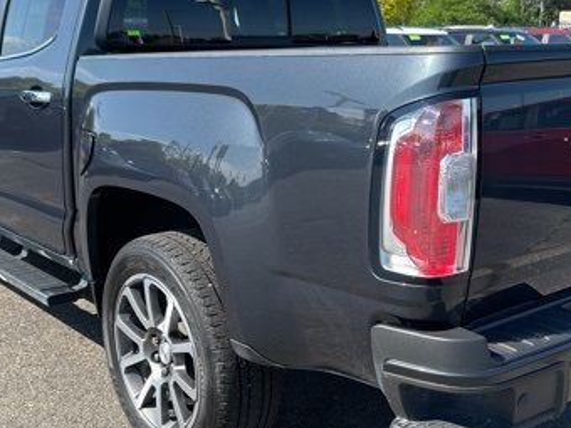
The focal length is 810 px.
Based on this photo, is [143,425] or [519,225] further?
[143,425]

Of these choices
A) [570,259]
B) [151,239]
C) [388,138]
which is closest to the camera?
[388,138]

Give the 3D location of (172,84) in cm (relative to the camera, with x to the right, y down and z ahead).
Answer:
(-38, -44, 277)

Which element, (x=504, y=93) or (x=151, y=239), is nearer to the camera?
(x=504, y=93)

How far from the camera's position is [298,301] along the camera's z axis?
2.40m

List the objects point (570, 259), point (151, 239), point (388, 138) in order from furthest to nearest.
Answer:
point (151, 239)
point (570, 259)
point (388, 138)

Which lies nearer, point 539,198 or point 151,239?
point 539,198

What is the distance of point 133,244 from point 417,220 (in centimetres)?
131

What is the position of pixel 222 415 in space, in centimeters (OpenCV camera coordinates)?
(-21, 69, 275)

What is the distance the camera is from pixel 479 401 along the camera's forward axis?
2136 mm

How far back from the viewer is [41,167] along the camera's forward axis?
11.9 ft

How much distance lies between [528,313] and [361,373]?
529 mm

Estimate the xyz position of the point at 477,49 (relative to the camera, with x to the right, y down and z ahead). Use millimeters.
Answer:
(484, -414, 2056)

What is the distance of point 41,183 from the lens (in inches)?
144

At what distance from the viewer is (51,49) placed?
3504mm

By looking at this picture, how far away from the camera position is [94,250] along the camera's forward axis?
3374 mm

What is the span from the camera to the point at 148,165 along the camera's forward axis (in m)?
2.84

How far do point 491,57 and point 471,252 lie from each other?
1.65ft

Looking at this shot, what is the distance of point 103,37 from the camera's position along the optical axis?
3.38 meters

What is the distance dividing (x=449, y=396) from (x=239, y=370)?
83 cm

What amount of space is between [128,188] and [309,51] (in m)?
1.02

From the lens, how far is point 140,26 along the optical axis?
3520 millimetres

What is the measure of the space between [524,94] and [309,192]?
0.64 metres
